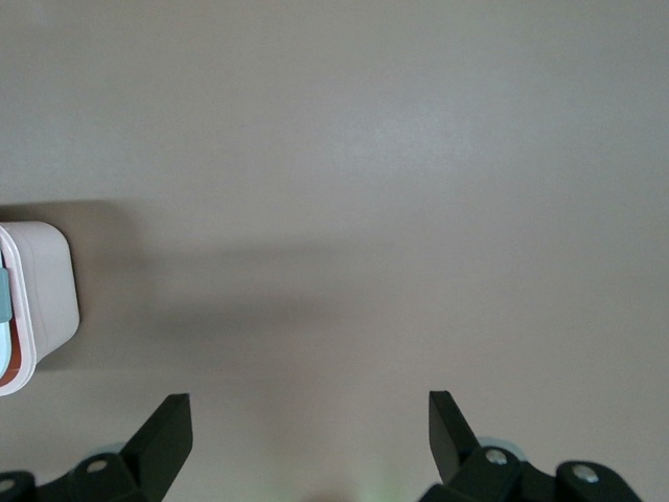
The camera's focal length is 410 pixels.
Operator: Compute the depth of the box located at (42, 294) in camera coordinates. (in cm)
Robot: 53.8 cm.
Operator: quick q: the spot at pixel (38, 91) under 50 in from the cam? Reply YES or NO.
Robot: YES.
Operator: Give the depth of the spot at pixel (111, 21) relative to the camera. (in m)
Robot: 0.570 m.
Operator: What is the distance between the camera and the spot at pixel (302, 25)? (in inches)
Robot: 22.2 in.
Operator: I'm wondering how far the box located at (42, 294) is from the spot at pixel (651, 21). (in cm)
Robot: 90.6 cm.
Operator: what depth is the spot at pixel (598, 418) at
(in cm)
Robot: 65.2 cm.
